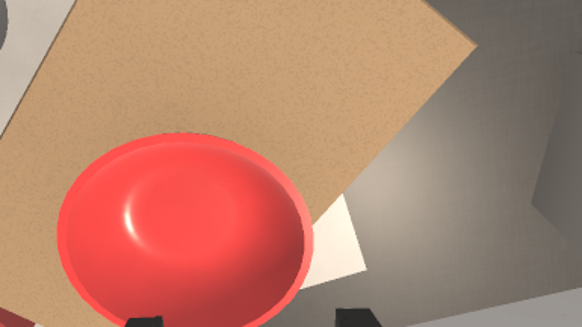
Can you confirm the jaws are lined up with the bowl seen at [185, 236] to within 1 cm? -> No.
Is the gripper going to be short of the bowl seen at [185, 236] even after moving 7.7 cm in the direction it points? -> No.
Need depth of the box seen at [204, 52] from the camera. Measure in cm. -> Approximately 16.3 cm.
How far do I need to slide sideways to line up with the box seen at [204, 52], in cm? -> Left: 1.3 cm.
Please estimate how far the spot at pixel [120, 244] lies ahead of the gripper tips along its pointing axis. Measure in cm. -> Approximately 5.1 cm.
Please report the left/right offset of the spot at pixel [120, 244] from the gripper. Measure in cm. -> Left: 4.5 cm.
